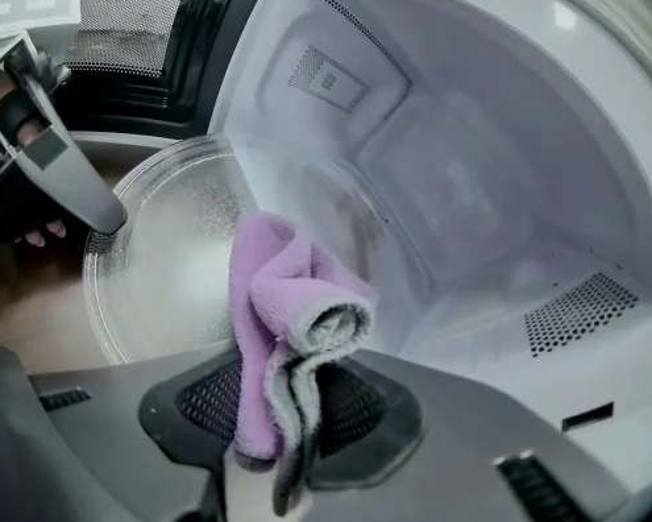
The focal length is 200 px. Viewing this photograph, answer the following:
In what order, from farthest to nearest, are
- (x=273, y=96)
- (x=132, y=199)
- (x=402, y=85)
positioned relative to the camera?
(x=402, y=85), (x=273, y=96), (x=132, y=199)

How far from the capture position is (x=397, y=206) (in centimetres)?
34.5

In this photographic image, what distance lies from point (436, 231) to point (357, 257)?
7.08 inches

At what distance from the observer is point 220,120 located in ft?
0.550

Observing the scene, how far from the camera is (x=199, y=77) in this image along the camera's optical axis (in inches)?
4.68

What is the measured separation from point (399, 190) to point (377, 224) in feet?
0.359

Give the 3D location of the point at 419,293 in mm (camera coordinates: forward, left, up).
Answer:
(262, -125, -44)

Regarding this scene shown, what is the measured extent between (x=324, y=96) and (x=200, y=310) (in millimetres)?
303

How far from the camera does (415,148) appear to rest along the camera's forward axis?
0.296m

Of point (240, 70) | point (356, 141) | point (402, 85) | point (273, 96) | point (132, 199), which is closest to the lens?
point (132, 199)

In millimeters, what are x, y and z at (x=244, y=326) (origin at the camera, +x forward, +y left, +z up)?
(89, 39, -32)

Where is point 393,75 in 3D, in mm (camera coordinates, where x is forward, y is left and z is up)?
(222, -110, 264)

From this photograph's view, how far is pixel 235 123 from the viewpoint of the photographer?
0.572ft

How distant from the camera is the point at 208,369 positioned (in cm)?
6.8

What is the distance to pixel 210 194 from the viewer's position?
14.1cm

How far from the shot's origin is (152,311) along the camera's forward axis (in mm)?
99

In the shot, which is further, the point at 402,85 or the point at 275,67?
the point at 402,85

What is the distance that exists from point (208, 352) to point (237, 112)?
0.224 meters

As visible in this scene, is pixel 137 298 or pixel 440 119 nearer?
pixel 137 298

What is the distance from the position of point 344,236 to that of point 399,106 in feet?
0.854

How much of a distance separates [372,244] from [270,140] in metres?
0.182

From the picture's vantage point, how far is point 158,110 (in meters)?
0.125

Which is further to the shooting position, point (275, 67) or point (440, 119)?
point (440, 119)
